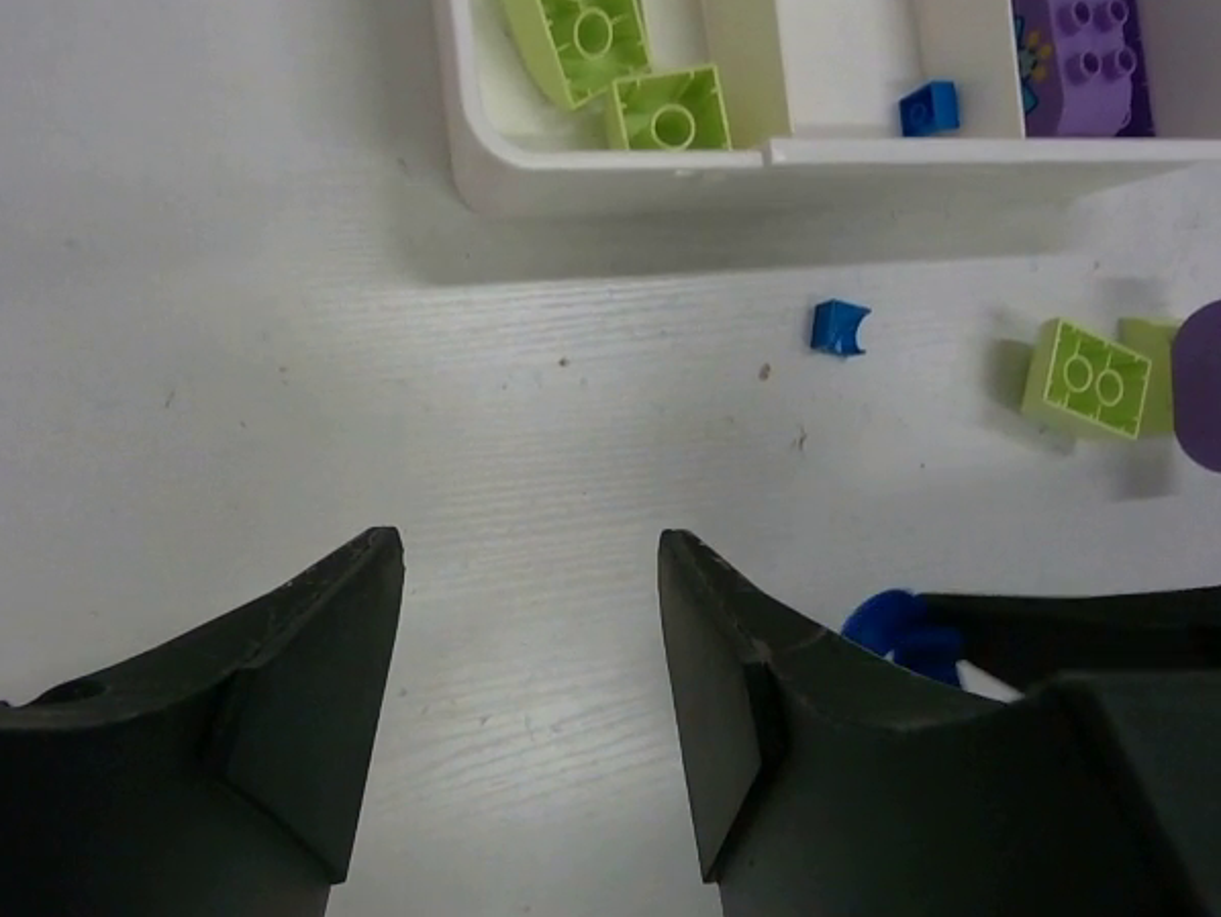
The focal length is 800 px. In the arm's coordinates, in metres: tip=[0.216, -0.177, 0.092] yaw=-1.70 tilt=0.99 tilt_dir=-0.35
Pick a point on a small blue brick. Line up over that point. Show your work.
Small blue brick: pixel (928, 111)
Spot straight below the gripper: (459, 535)
Offset right in the image ≈ 0.156 m
Offset up in the image ≈ 0.141 m
Image right, in the arm's axes = (cos(yaw), sin(yaw)) = (cos(-1.70), sin(-1.70)) = (-0.129, -0.992)
Image up, in the arm's axes = (-sin(yaw), cos(yaw)) = (0.992, -0.129)
Move = offset right × image right + offset up × image up = 0.156 × (-0.129, -0.992) + 0.141 × (0.992, -0.129) = (0.120, -0.173) m
Goal = tip + move = (0.216, -0.177) + (0.120, -0.173) = (0.336, -0.350) m
Distance to move = √(0.120² + (-0.173)²) = 0.211 m
Lined up already (within 0.02 m)? 0.211 ≥ 0.02, so no
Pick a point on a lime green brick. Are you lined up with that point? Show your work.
Lime green brick: pixel (1087, 384)
Spot straight below the gripper: (459, 535)
Offset right in the image ≈ 0.222 m
Offset up in the image ≈ 0.050 m
Image right, in the arm's axes = (cos(yaw), sin(yaw)) = (cos(-1.70), sin(-1.70)) = (-0.129, -0.992)
Image up, in the arm's axes = (-sin(yaw), cos(yaw)) = (0.992, -0.129)
Move = offset right × image right + offset up × image up = 0.222 × (-0.129, -0.992) + 0.050 × (0.992, -0.129) = (0.021, -0.227) m
Goal = tip + move = (0.216, -0.177) + (0.021, -0.227) = (0.237, -0.404) m
Distance to move = √(0.021² + (-0.227)²) = 0.228 m
Lined up (within 0.02 m)? 0.228 ≥ 0.02, so no
